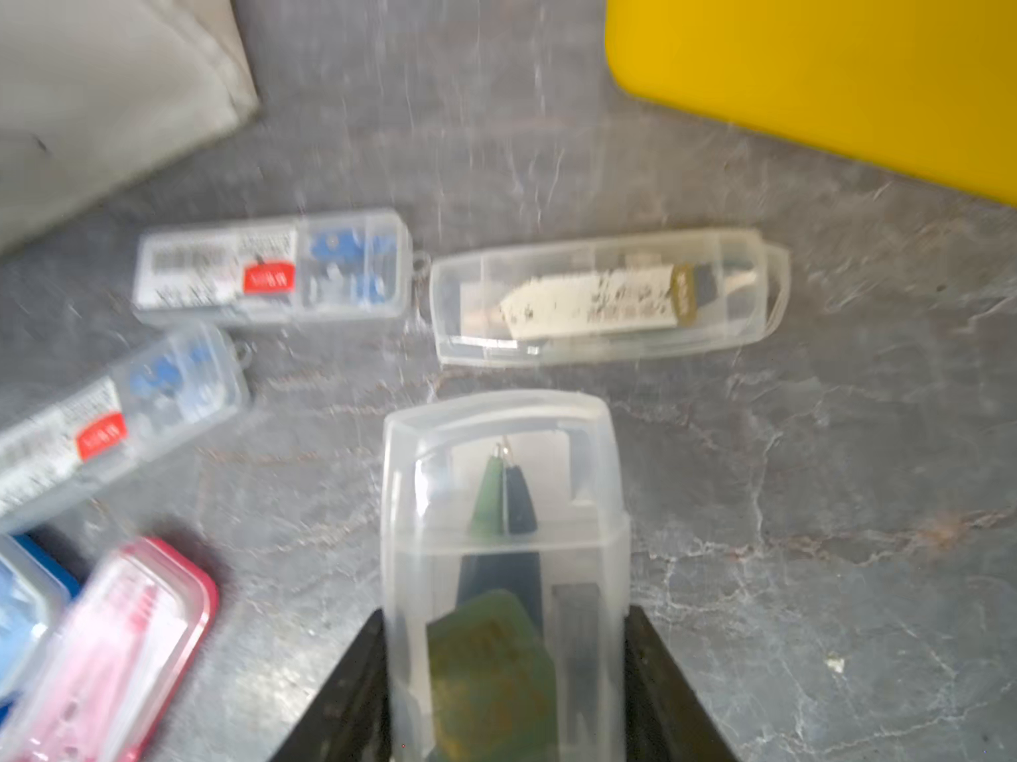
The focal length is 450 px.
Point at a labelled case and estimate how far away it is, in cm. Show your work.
Position in the image: (174, 390)
Edges: (81, 389), (128, 472)
Size in pixels = sqrt((128 - 81)**2 + (472 - 389)**2) = 95 px
True size ~ 4.1 cm
Distance from the camera = focal length * true size / size in pixels = 450 * 4.1 / 95 = 19.4 cm
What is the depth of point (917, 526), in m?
0.160
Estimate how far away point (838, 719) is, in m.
0.155
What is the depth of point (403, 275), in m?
0.191
